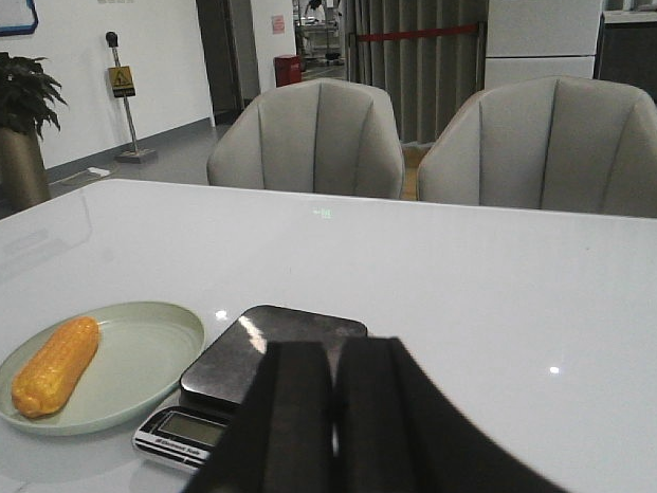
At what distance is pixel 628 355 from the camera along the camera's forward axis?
0.52m

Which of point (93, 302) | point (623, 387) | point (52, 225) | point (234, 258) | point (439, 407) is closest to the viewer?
point (439, 407)

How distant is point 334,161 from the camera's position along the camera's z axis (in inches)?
51.06

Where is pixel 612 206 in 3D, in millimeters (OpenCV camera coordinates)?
(558, -78, 1041)

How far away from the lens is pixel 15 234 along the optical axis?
886mm

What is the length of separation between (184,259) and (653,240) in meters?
0.67

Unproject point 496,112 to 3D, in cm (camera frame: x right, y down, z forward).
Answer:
(36.8, -29.3, 114.5)

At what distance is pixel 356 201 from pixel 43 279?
0.52m

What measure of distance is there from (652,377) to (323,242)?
450mm

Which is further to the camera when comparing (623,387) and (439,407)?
(623,387)

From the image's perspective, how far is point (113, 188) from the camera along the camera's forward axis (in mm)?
1099

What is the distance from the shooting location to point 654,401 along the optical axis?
0.46 meters

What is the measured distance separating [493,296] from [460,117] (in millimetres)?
634

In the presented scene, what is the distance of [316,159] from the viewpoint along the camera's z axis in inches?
52.60

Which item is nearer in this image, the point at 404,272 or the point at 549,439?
the point at 549,439

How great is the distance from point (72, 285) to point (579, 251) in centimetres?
69.2

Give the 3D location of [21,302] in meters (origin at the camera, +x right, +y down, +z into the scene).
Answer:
(-0.396, 0.071, 0.675)

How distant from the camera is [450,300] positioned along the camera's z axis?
62.2 cm

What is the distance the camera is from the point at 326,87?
4.296 ft

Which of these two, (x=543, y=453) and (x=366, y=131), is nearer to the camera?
(x=543, y=453)

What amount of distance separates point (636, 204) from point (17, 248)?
108.7cm

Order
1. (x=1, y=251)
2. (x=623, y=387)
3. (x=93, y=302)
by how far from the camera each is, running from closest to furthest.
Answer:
(x=623, y=387), (x=93, y=302), (x=1, y=251)

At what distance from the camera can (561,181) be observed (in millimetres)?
1118
